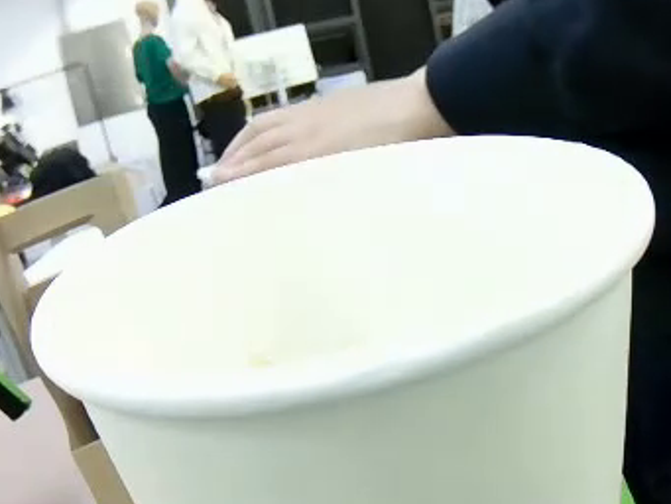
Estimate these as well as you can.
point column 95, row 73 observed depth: 5.91 metres
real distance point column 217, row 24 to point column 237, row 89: 0.41 metres
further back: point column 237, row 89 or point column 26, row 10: point column 26, row 10
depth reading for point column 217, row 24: 4.03 metres
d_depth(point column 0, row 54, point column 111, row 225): 5.14 metres
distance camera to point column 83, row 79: 5.89 metres
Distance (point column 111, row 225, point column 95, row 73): 5.97 metres
